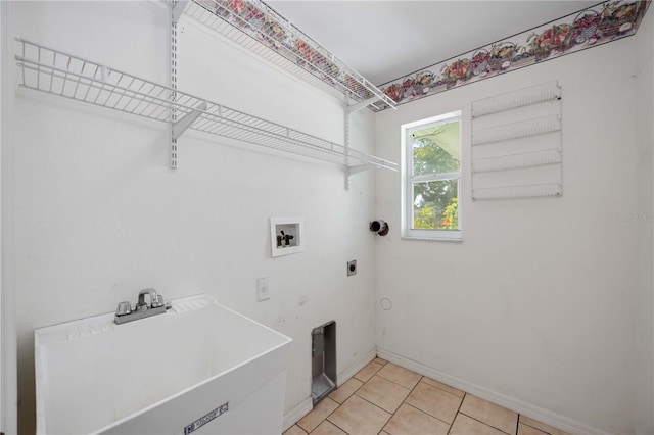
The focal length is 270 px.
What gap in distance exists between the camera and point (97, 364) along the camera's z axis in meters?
0.87

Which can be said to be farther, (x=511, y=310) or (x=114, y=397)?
(x=511, y=310)

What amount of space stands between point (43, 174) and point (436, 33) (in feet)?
6.86

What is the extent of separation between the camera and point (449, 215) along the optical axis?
2.18 m

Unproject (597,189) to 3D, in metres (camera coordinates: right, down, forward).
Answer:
(1.53, -0.16, 1.53)

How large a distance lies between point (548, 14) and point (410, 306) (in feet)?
7.04

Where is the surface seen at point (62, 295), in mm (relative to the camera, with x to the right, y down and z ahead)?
(-892, 264, 914)

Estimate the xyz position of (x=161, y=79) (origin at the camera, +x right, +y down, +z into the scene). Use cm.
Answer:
(-70, -59, 115)

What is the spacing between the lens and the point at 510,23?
65.4 inches

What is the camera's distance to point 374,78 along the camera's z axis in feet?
7.46

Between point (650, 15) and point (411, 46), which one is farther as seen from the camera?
point (411, 46)

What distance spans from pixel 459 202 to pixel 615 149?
862 millimetres

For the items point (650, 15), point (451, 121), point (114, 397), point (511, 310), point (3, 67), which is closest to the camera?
point (3, 67)

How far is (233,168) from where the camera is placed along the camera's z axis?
141 centimetres

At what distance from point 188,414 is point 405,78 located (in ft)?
8.19

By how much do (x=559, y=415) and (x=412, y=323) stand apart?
99cm

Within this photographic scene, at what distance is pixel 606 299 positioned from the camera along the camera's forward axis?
1.52 m

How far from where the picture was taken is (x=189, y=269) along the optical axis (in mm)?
1230

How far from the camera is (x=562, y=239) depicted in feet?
5.37

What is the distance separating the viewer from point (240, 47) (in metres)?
1.45

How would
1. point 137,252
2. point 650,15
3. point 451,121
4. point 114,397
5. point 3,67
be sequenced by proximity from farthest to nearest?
point 451,121 → point 650,15 → point 137,252 → point 114,397 → point 3,67

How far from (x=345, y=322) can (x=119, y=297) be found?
155 centimetres

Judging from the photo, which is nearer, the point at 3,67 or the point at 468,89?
the point at 3,67
